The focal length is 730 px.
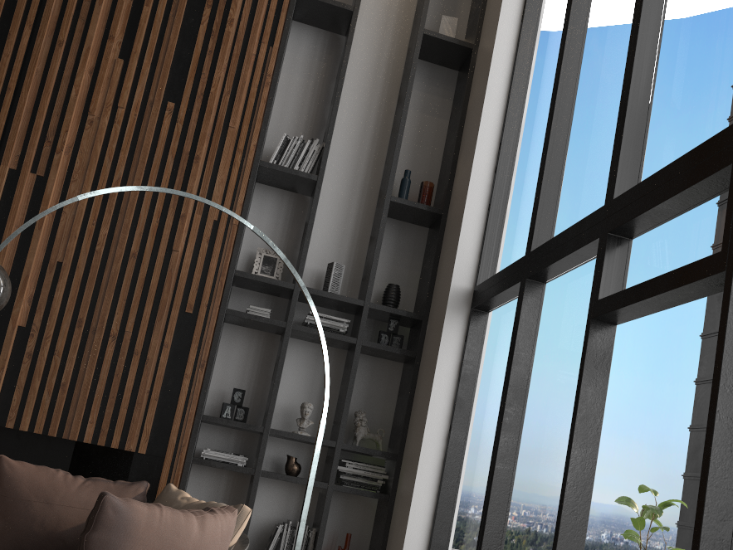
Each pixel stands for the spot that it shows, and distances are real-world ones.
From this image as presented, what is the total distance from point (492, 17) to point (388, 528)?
3.79 metres

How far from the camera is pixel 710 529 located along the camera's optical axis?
2105 mm

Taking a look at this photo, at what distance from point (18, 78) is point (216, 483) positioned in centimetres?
297

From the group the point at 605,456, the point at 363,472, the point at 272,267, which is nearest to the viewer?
the point at 363,472

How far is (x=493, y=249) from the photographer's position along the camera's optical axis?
5.01 meters

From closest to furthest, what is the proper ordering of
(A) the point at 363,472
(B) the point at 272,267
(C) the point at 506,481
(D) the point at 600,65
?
(C) the point at 506,481
(D) the point at 600,65
(A) the point at 363,472
(B) the point at 272,267

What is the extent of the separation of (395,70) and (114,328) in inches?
119

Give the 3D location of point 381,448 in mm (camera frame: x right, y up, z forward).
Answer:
(108, -1249, 5134)

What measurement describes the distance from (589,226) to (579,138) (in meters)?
0.87

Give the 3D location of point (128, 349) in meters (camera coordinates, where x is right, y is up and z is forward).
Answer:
(-1.53, -0.48, 4.65)

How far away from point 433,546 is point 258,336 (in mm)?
1972

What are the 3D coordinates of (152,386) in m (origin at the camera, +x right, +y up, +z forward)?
(-1.38, -0.71, 4.62)

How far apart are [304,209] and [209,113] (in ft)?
3.24

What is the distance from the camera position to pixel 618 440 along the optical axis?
74.1ft

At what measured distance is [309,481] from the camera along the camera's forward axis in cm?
388

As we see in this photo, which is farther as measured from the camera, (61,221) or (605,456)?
(605,456)

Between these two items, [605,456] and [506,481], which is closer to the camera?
[506,481]

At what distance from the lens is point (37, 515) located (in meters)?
3.30

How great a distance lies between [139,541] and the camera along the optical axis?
2.48 meters

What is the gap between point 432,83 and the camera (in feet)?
20.1

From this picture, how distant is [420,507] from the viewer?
178 inches

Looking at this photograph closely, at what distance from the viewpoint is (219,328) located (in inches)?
195

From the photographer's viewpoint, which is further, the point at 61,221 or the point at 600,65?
the point at 61,221
